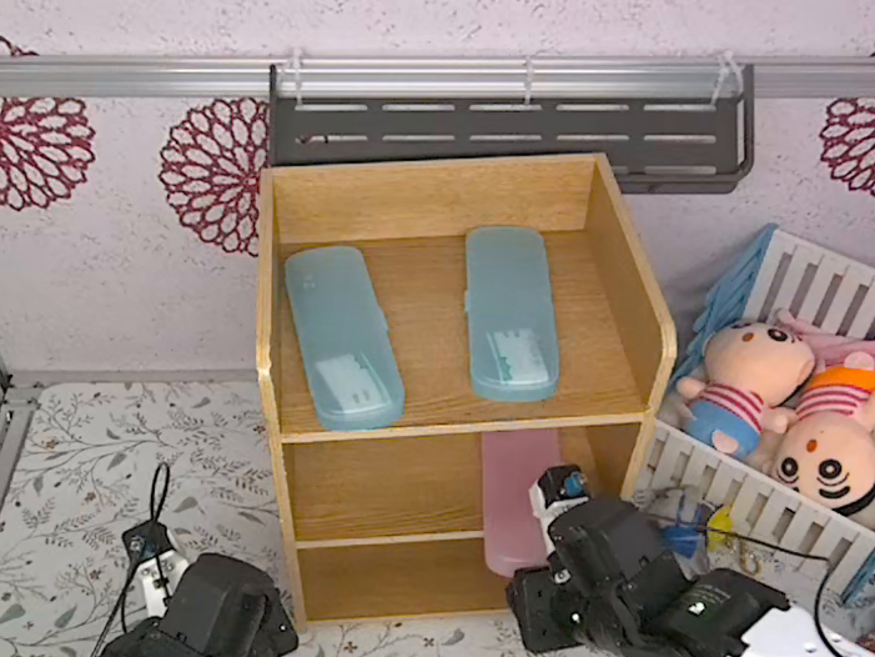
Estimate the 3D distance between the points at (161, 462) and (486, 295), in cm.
50.7
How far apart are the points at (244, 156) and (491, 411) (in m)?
0.48
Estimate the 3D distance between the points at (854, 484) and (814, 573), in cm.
12.6
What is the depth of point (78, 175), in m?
1.06
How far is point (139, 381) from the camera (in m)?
1.24
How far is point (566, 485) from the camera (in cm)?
75.6
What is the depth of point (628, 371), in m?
0.80
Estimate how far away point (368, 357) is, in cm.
78.0
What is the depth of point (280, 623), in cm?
76.1
